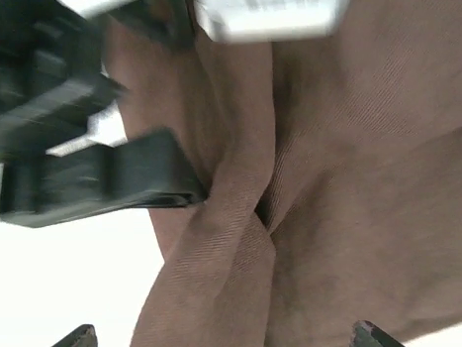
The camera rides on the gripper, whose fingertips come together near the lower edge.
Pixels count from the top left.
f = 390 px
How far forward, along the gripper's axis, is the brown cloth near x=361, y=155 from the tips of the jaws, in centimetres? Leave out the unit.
11.7

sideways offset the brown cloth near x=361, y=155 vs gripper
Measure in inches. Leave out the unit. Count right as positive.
2.8

